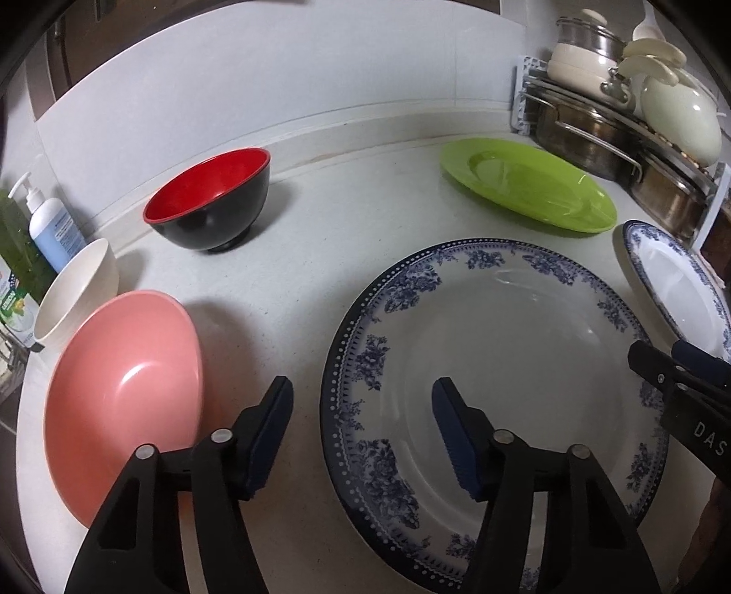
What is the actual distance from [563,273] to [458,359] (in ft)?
0.344

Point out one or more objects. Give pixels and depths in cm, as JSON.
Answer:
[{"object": "desk", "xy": [297, 255], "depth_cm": 20.3}, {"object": "blue-patterned plate", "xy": [525, 365], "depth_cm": 13.2}]

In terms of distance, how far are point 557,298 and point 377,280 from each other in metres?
0.122

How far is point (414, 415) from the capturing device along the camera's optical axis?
0.123m

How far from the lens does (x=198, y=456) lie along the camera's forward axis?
0.201 feet

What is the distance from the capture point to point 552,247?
0.189m

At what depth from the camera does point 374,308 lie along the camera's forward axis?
15.0 centimetres

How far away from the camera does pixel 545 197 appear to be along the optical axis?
9.27 inches

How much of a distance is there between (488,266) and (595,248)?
136 millimetres

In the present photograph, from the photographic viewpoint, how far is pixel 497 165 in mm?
281

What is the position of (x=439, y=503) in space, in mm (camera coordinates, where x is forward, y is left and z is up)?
(93, -32, -79)

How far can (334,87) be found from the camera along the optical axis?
0.868ft

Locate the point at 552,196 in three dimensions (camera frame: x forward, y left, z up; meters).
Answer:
(0.238, -0.210, 0.126)

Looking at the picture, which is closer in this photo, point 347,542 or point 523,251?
point 347,542

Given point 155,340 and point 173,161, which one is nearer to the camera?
point 155,340

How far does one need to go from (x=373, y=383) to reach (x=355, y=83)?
35.1 centimetres

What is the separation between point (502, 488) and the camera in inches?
2.08

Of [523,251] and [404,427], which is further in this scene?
[523,251]
